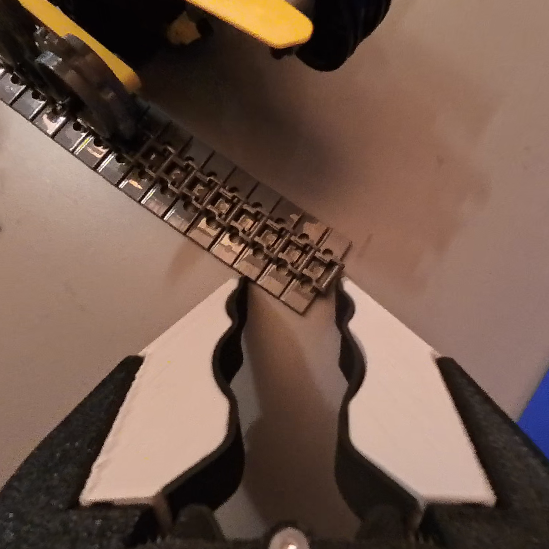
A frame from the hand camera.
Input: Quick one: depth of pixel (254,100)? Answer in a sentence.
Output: Measured from the camera, pixel (254,100) is 177 millimetres away.
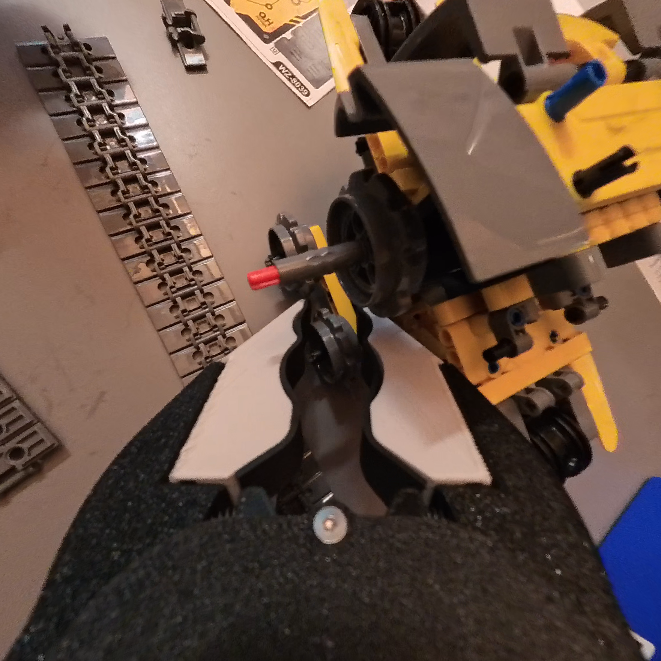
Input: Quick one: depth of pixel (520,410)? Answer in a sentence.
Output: Measured from the camera, pixel (520,410) is 108 millimetres away.
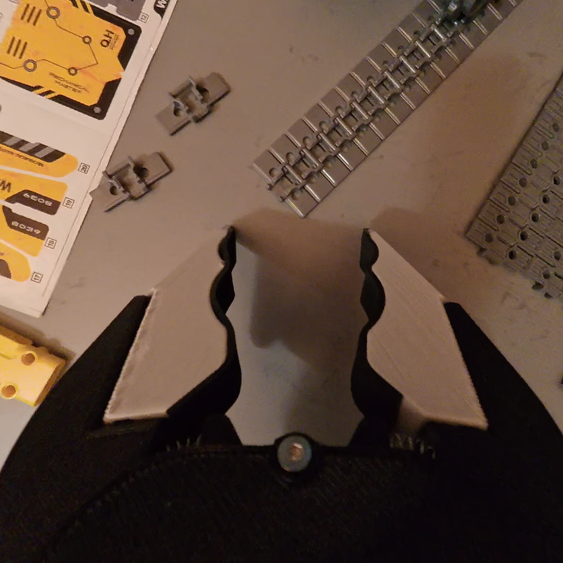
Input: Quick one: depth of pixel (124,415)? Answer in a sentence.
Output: Measured from the camera, pixel (124,415) is 65 millimetres away.
